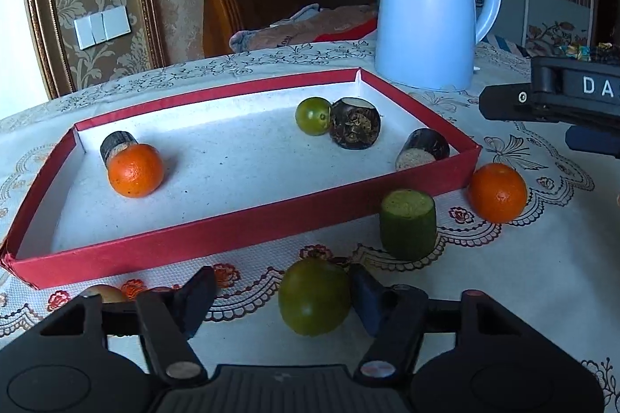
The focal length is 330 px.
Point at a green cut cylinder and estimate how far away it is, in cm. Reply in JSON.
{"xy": [408, 224], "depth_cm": 16.5}
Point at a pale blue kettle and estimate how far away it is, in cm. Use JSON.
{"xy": [433, 5], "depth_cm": 33.9}
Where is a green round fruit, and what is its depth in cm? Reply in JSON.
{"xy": [314, 297], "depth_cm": 12.7}
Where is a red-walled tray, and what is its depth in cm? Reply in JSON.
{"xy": [197, 240], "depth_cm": 17.4}
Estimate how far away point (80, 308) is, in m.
0.080
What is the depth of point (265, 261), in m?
0.183
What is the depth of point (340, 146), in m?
0.273
